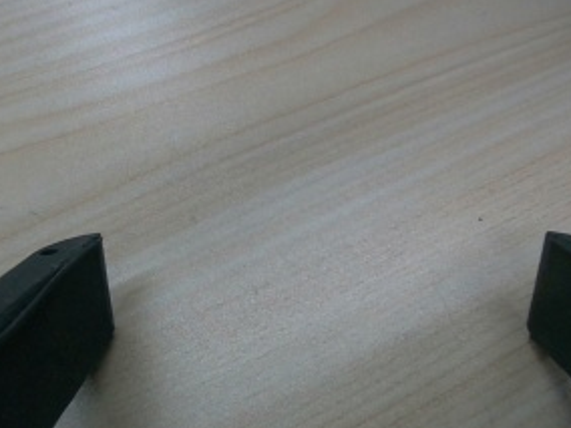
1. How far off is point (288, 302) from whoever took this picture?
11.9cm
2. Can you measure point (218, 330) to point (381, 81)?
10.6cm
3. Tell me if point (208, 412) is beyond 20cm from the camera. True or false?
False
